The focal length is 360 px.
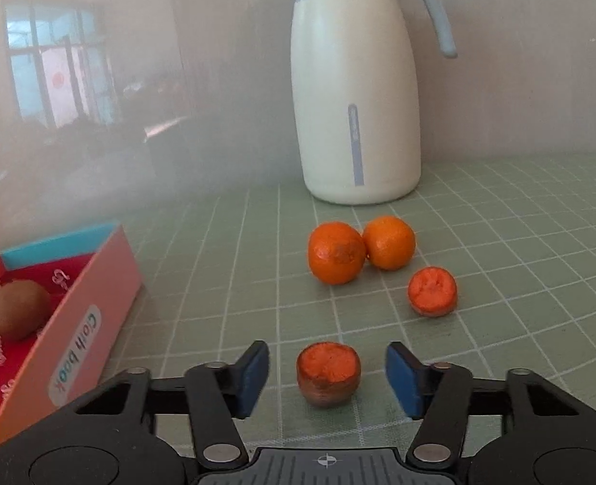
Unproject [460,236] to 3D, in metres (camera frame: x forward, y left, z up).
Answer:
(0.272, -0.132, 0.006)

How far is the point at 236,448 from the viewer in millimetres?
61

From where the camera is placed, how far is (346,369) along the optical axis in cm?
14.7

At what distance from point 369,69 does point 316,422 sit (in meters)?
0.277

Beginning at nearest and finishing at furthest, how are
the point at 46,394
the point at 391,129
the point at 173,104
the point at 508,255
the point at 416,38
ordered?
the point at 46,394
the point at 508,255
the point at 391,129
the point at 416,38
the point at 173,104

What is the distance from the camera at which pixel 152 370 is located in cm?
19.7

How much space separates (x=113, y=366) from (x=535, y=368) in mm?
253

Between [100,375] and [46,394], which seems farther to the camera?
[100,375]

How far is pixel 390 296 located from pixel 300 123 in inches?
7.96

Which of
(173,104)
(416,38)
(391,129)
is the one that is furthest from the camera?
(173,104)

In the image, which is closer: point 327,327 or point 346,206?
point 327,327

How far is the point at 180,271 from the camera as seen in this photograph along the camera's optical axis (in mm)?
295

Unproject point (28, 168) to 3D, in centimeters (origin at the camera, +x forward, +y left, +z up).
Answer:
(43.1, 42.1, 12.1)

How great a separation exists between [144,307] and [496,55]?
1.631ft

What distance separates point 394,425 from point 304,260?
158 millimetres

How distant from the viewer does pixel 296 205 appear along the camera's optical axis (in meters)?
0.374

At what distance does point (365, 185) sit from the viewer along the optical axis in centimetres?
33.1

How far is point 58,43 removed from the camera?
0.356 m

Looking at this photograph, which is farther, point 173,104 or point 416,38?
point 173,104

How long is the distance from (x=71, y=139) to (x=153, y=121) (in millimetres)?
136

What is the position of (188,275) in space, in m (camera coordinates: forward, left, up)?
(0.287, 0.091, -0.027)

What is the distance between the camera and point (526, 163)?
0.391 m

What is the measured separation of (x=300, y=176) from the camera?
0.451m
